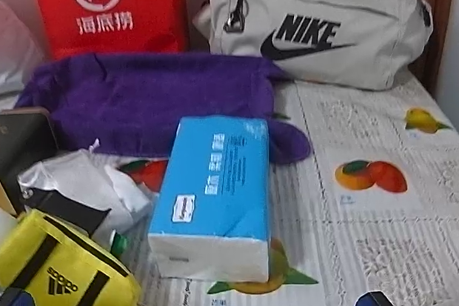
breadth of the tissue pack = 0.088 meters
the yellow pouch depth estimate = 0.256 meters
